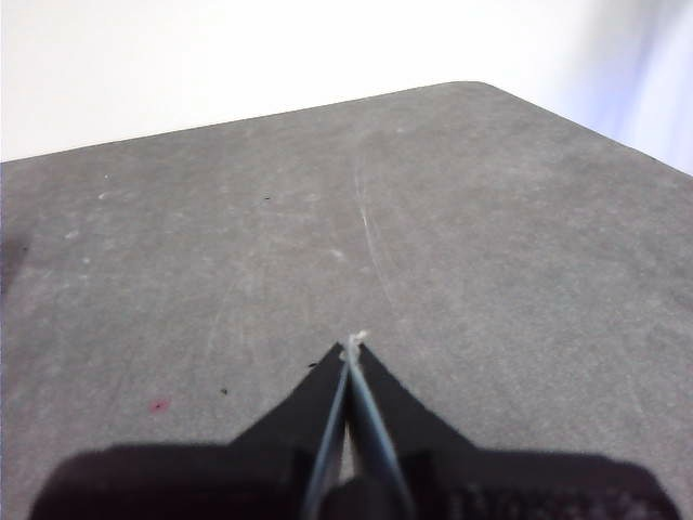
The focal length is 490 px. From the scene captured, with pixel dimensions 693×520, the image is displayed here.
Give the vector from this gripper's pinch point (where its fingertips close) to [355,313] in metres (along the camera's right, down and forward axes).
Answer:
(0.001, 0.012, 0.200)

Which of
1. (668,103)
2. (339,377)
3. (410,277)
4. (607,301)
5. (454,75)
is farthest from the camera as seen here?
(668,103)

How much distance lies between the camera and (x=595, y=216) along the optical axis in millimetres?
413

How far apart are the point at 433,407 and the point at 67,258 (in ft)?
1.116

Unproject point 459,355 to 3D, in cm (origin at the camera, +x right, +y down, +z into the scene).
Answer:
(6.3, 5.9, 29.4)

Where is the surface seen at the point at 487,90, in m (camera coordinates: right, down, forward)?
(0.202, -0.256, 0.745)

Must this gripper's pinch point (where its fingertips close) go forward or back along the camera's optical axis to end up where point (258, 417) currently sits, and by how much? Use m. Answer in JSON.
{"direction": "forward", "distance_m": 0.133}

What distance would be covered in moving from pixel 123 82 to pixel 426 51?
429 millimetres

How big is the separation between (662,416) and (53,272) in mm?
438

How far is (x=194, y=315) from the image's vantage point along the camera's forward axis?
34.3 centimetres

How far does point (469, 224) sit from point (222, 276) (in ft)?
0.687

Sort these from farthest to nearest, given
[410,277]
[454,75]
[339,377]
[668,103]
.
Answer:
[668,103]
[454,75]
[410,277]
[339,377]

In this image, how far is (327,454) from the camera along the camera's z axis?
8.9 cm

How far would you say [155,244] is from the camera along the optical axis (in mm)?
432

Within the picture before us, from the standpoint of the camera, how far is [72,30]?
59.9 cm

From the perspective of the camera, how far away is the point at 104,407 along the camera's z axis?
0.280 metres

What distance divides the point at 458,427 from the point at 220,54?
59.5cm

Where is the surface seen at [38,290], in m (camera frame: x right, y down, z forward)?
(-0.247, 0.025, 0.383)

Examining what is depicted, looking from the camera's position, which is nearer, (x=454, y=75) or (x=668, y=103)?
(x=454, y=75)

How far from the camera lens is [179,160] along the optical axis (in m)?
0.599

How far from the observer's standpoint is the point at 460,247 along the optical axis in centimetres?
39.0

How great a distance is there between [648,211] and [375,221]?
0.229m

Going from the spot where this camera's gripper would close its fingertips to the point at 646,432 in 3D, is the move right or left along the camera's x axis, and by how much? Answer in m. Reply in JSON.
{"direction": "right", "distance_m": 0.144}

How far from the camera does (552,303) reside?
1.071 ft

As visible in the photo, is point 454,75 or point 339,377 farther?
point 454,75

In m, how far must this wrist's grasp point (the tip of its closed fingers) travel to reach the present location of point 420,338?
0.182

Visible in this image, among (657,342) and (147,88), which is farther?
(147,88)
